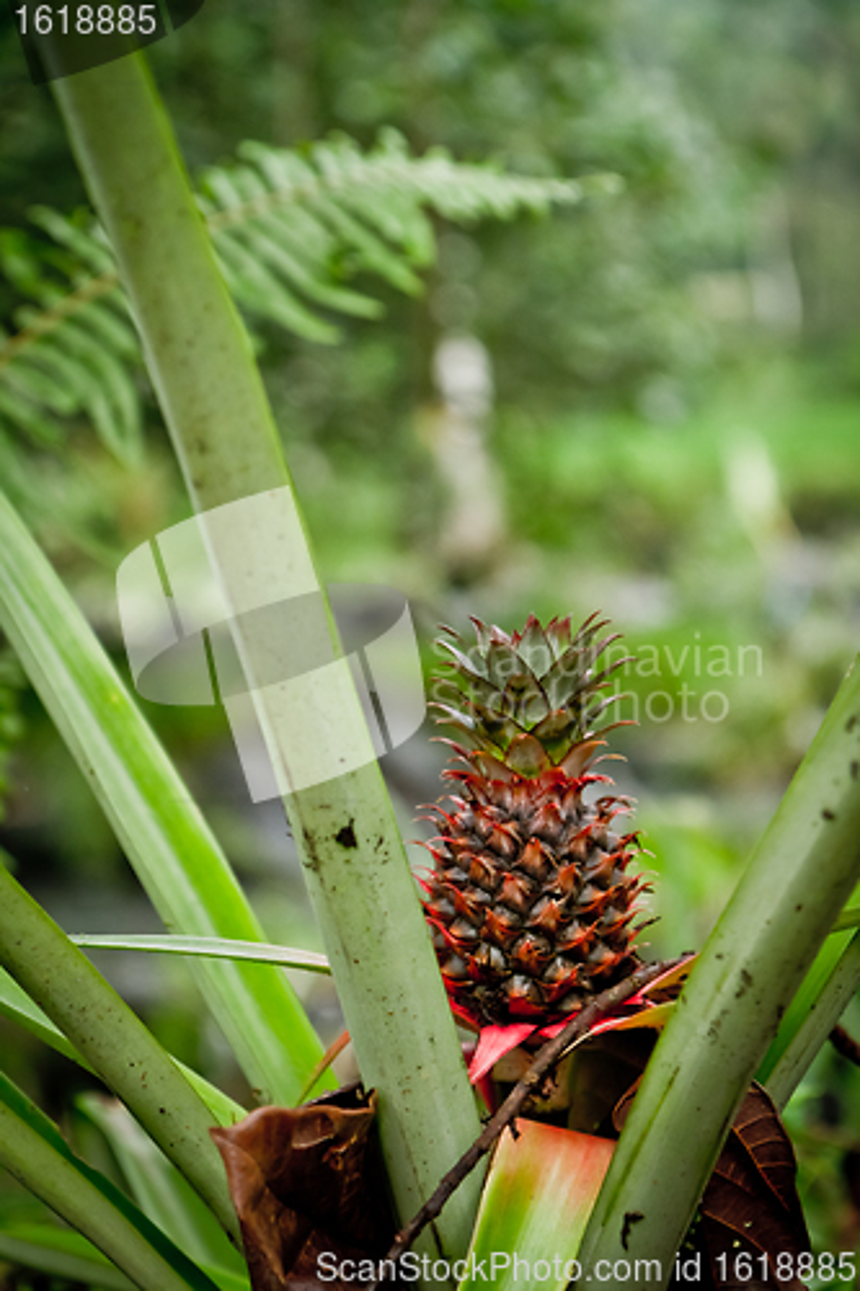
### Distance from the pineapple fruit seen at (530, 832) to the thick green stalk seen at (282, 564)?
18.9 cm

### Can I get the width of the pineapple fruit?
7.9 cm

### length the pineapple fruit please
16.0 cm

### What distance separates the pineapple fruit from the camera?
43.5 cm

### Find the distance between the thick green stalk seen at (282, 564) and the camera.
29.4 cm

